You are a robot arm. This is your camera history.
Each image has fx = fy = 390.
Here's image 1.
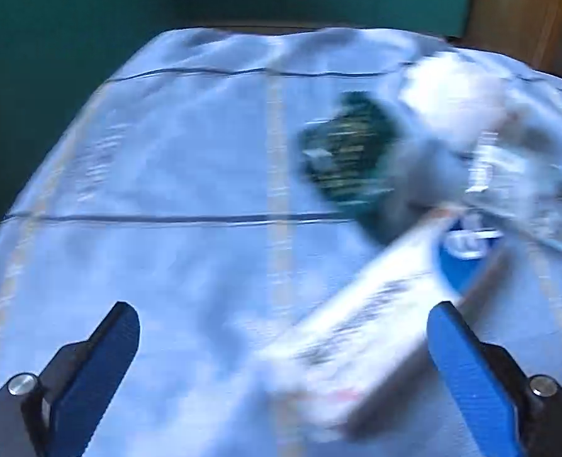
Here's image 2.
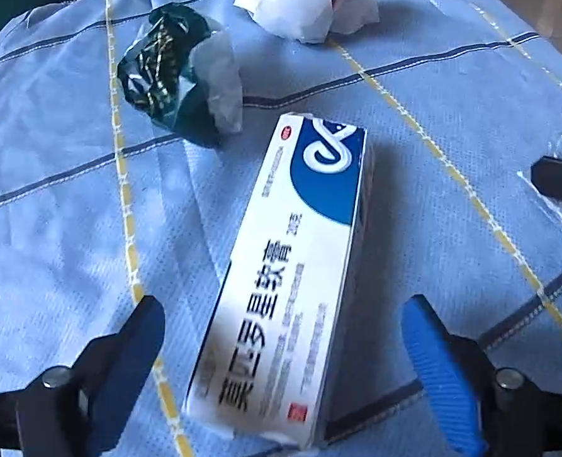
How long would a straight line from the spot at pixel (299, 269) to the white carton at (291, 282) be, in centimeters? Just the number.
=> 0.5
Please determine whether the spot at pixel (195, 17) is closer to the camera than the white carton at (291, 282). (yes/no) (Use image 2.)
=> No
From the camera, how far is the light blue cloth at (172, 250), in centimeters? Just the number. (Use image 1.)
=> 20.7
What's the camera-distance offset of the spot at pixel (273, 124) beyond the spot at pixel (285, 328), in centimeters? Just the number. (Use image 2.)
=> 8.3
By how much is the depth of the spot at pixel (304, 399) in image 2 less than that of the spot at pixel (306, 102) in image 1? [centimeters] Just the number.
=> 19.4
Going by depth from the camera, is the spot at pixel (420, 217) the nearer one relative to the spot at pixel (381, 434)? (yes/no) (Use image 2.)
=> No
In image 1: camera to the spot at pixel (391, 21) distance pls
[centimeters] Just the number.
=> 150.3
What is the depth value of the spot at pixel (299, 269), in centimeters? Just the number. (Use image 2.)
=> 12.9
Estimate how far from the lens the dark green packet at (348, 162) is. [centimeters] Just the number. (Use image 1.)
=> 19.1
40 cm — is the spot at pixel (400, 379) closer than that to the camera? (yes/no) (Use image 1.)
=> Yes
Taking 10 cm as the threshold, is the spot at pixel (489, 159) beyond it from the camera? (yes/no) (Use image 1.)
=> Yes
